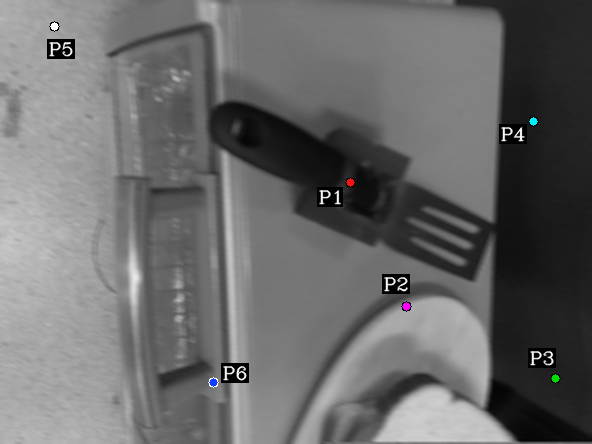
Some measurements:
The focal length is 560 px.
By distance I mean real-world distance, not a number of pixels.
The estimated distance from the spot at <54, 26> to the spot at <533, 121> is 42.9 cm.
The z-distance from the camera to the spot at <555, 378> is 54.7 cm.
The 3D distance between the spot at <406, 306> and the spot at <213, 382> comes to 11.9 cm.
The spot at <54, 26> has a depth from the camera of 47.1 cm.
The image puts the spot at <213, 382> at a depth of 31.7 cm.
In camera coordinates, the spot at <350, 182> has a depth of 27.1 cm.
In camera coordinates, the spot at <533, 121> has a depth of 52.9 cm.
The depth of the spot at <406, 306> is 33.5 cm.
